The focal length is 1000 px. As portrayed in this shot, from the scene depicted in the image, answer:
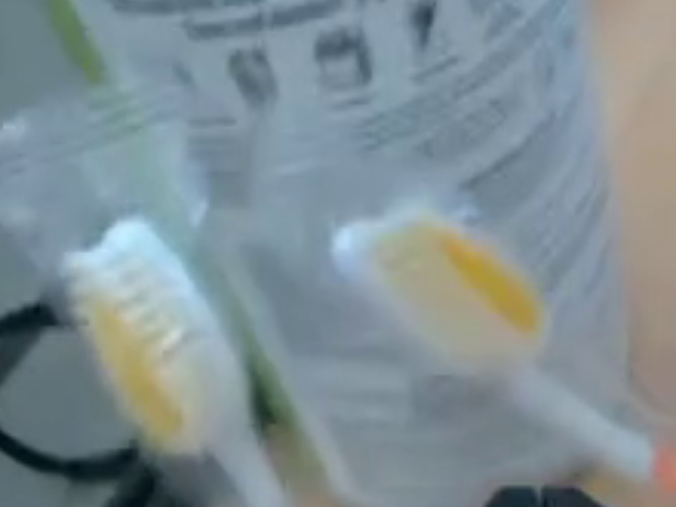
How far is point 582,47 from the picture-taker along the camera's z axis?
202mm

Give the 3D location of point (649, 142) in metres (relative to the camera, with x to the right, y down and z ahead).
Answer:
(0.115, -0.040, 0.361)

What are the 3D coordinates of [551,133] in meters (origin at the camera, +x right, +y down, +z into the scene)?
(0.043, -0.024, 0.197)

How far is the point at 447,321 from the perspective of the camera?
0.451ft

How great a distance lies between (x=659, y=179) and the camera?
34.6 centimetres

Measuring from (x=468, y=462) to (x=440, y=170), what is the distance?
0.091 metres

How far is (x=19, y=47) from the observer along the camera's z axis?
2497 mm

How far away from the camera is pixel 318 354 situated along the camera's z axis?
0.221 meters

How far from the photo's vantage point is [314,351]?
0.221 metres

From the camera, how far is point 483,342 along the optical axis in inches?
5.46

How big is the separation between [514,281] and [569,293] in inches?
3.61

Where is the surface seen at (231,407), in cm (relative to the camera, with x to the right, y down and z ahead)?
(-1.4, 2.1, 13.8)

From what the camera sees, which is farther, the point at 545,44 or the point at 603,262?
the point at 603,262

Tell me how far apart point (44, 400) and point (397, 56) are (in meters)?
1.501

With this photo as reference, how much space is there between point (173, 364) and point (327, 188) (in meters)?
0.061

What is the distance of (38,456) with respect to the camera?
143.5cm

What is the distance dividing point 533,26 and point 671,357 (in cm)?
14.6

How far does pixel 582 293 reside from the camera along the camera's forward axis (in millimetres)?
228
